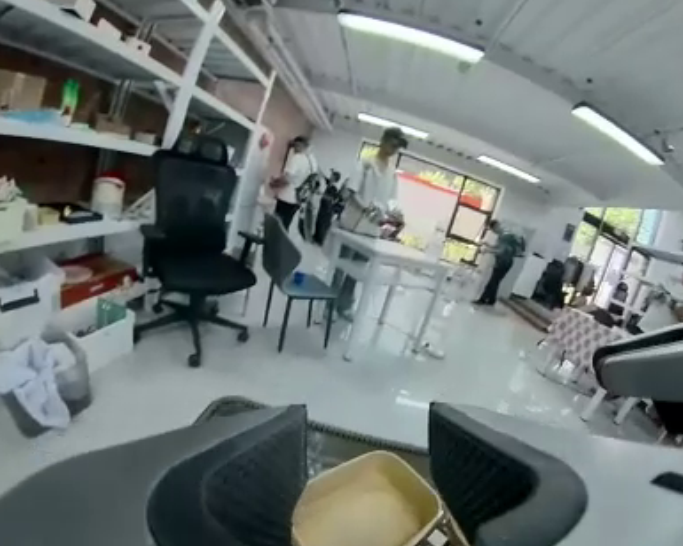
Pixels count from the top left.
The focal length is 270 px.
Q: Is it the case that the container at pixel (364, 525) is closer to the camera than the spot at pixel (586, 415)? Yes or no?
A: yes
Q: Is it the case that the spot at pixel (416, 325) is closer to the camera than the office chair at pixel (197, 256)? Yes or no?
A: no
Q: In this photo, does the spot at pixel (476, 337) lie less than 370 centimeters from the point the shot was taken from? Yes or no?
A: yes
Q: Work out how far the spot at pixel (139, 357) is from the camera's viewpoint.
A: 1.142 meters
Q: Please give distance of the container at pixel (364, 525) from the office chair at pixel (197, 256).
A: 1.525 meters
